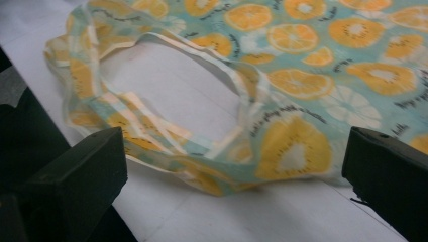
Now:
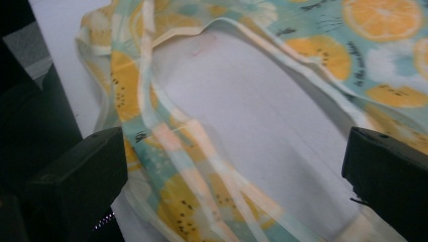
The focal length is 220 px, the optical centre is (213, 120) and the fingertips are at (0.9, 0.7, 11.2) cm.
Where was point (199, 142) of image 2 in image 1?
[133, 102]
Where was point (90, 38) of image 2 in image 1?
[54, 55]
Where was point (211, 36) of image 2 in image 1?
[142, 46]
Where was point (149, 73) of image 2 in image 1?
[98, 72]
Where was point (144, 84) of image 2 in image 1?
[96, 79]
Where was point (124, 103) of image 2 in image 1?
[82, 90]
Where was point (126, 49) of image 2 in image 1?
[80, 57]
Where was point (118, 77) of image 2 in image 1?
[76, 74]
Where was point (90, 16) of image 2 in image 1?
[52, 42]
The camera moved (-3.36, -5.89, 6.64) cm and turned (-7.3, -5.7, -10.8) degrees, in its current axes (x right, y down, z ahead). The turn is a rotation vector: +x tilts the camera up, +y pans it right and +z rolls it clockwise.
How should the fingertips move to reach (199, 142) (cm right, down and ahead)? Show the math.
Same point in image 1: (133, 102)
Lens distortion: small
Corrected for the turn = (133, 102) rotated by (7.3, 5.7, 10.8) degrees = (163, 62)
Parallax in y = 62 - 142 = -80 px
Pixels from centre = 62 - 120 = -58 px
Depth = (focal length · move down - pixels from centre · move ahead) / parallax = (220 · (-5.89) - (-58) · 6.64) / (-80) = (-1295.8 - (-385.12)) / (-80) = -910.68 / (-80) = 11.4 cm
Right of the camera = (x - centre x) · depth / focal length = (199 - 213) · 11.4 / 220 = -0.7 cm
Down from the camera = (y - centre y) · depth / focal length = (142 - 120) · 11.4 / 220 = 1.1 cm
Offset = (right, down, depth) - fingertips = (-0.7, 1.1, 11.4) - (0.9, 0.7, 11.2) = (-1.6, 0.4, 0.2) cm
If I closed now, would that point be between the fingertips? yes
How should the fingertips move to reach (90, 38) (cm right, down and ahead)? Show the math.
Same point in image 1: (54, 55)
Lens distortion: small
Corrected for the turn = (54, 55) rotated by (7.3, 5.7, 10.8) degrees = (95, 1)
Parallax in y = 1 - 38 = -37 px
Pixels from centre = 1 - 120 = -119 px
Depth = (focal length · move down - pixels from centre · move ahead) / parallax = (220 · (-5.89) - (-119) · 6.64) / (-37) = (-1295.8 - (-790.16)) / (-37) = -505.64 / (-37) = 13.7 cm
Right of the camera = (x - centre x) · depth / focal length = (90 - 213) · 13.7 / 220 = -7.7 cm
Down from the camera = (y - centre y) · depth / focal length = (38 - 120) · 13.7 / 220 = -5.1 cm
Offset = (right, down, depth) - fingertips = (-7.7, -5.1, 13.7) - (0.9, 0.7, 11.2) = (-8.6, -5.8, 2.5) cm
If I closed now, would that point be between the fingertips? no
